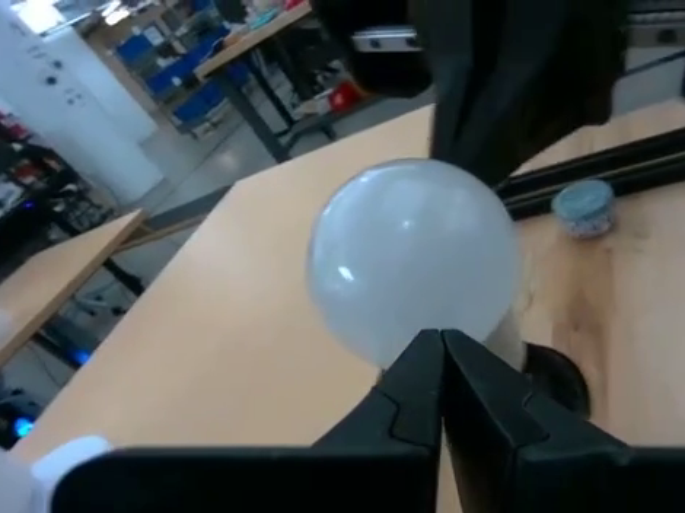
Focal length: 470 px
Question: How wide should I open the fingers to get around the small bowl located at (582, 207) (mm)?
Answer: 60 millimeters.

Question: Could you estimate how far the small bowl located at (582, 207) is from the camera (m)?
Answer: 0.483 meters.

